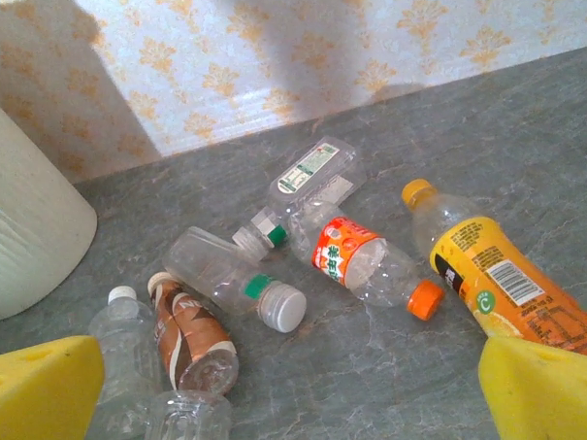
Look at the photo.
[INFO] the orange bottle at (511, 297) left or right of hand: right
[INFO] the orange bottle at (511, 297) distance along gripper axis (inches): 5.2
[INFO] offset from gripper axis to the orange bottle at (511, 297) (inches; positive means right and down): [5.8, 3.5]
